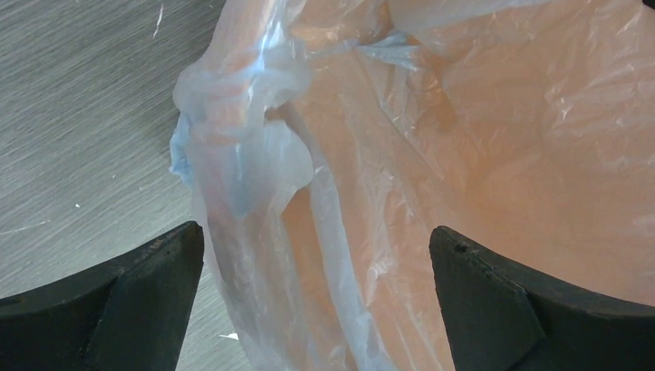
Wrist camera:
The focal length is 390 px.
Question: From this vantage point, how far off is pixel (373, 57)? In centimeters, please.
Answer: 34.7 cm

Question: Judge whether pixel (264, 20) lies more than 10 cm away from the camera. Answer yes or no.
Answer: yes

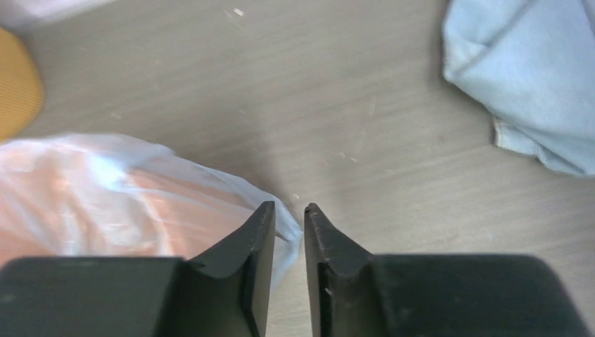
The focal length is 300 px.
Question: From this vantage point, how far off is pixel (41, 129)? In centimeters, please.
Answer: 51.3 cm

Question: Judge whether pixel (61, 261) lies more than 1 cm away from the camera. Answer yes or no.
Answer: yes

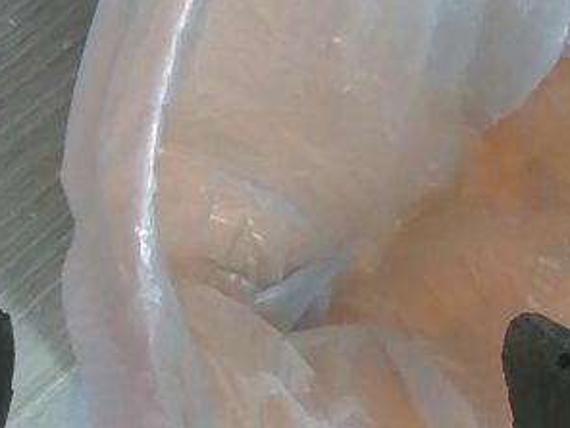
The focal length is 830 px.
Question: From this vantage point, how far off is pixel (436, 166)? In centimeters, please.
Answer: 39.4 cm

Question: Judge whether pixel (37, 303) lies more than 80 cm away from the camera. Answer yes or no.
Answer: no

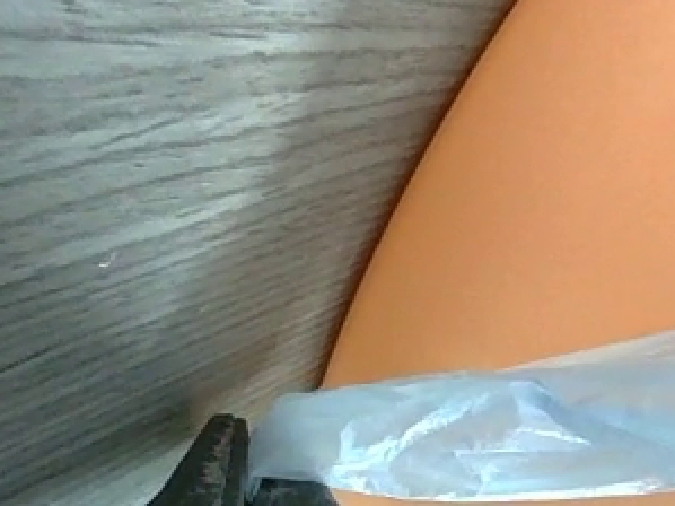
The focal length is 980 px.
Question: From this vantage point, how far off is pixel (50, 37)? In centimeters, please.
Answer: 7.7 cm

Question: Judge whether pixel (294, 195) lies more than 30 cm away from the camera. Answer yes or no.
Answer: no

